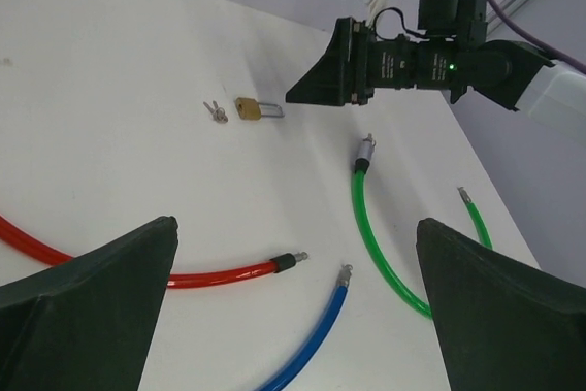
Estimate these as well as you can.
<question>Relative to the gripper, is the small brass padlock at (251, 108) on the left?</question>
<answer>Yep</answer>
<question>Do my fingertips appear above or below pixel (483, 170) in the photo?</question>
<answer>Below</answer>
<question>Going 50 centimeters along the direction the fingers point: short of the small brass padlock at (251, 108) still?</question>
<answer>Nope</answer>
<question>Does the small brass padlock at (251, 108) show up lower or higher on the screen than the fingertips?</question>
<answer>Higher</answer>
